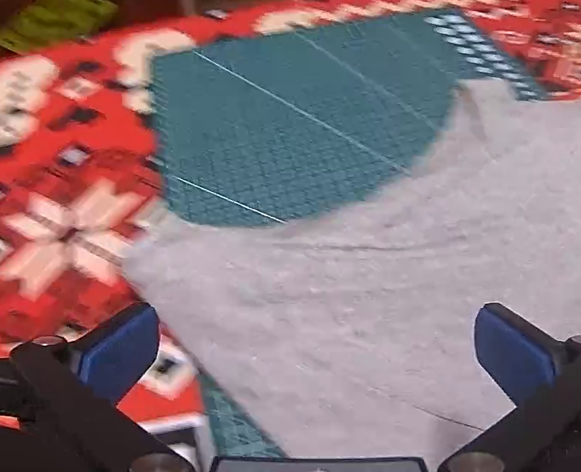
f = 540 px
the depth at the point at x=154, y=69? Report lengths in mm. 425
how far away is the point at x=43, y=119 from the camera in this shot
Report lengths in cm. 39.4
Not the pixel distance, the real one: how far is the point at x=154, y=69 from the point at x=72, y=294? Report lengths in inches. 8.6
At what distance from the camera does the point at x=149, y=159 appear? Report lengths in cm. 35.6
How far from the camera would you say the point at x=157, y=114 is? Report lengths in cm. 38.7
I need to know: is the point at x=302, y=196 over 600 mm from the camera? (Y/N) N
